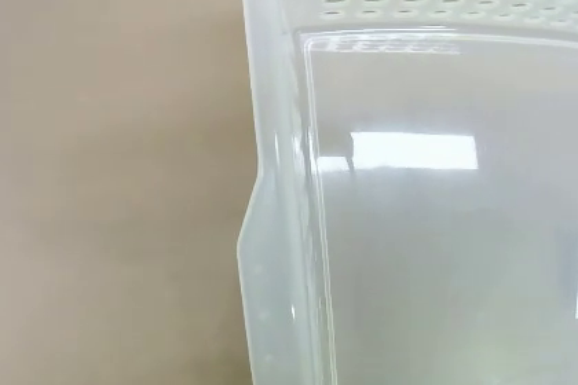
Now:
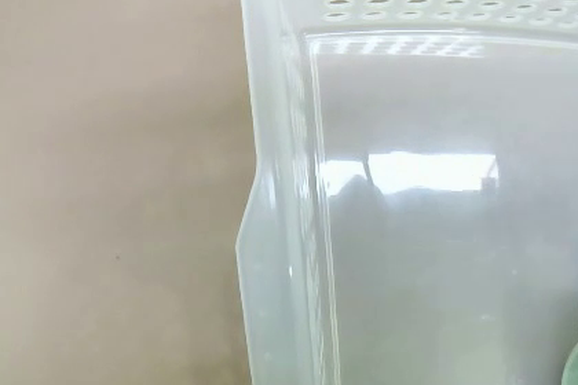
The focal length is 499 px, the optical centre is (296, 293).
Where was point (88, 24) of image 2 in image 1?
[197, 4]
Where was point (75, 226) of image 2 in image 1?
[178, 200]
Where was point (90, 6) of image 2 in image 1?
out of view
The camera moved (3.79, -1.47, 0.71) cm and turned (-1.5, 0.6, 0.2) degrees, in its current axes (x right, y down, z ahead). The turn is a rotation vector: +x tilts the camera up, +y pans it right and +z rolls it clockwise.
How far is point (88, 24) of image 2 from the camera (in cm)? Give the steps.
In image 1: (197, 4)
Lens distortion: too large to triangulate
Estimated depth ≈ 15.9 cm
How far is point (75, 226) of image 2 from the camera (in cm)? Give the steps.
In image 1: (178, 200)
Lens distortion: too large to triangulate
Estimated depth ≈ 18.1 cm
